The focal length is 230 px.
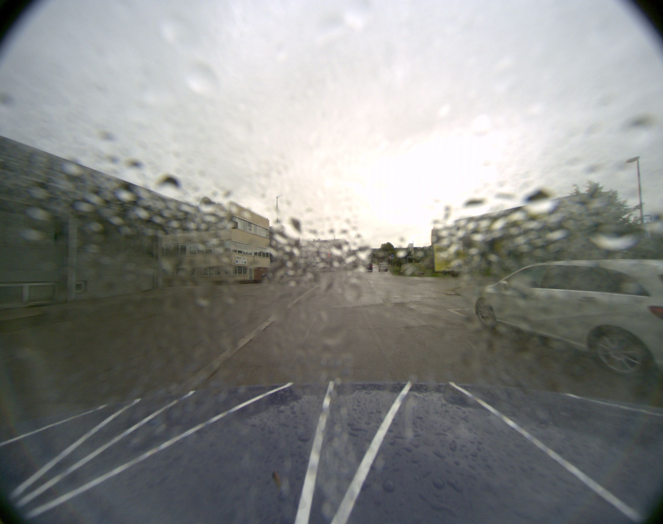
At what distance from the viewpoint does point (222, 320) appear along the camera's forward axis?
702cm

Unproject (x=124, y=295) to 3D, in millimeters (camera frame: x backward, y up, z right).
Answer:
(-13884, -1865, -12430)

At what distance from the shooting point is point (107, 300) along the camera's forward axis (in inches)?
507

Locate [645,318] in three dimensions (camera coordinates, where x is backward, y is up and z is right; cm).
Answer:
(-284, -65, 381)

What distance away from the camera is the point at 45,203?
425 inches

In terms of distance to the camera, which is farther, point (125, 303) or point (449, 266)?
point (449, 266)

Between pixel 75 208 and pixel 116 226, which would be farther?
pixel 116 226

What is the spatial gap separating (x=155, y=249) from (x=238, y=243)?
1728 centimetres

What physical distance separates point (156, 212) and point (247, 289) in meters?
7.01

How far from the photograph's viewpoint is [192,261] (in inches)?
1220

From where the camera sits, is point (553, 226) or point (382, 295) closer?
point (382, 295)

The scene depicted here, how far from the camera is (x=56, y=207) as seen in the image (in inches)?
440

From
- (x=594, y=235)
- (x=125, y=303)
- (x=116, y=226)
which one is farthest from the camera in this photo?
(x=116, y=226)

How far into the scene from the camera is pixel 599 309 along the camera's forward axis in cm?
330

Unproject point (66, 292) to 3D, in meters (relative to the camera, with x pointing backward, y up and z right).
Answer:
(-11.34, -1.35, -12.96)

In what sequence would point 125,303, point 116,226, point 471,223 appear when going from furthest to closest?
point 471,223 → point 116,226 → point 125,303

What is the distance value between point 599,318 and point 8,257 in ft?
60.3

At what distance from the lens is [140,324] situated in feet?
22.5

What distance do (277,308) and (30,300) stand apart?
37.7 ft

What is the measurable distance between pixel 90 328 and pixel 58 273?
8049mm

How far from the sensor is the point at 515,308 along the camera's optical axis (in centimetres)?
471

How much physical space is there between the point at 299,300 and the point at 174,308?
490 cm

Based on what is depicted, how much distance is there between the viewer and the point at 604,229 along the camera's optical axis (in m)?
12.7
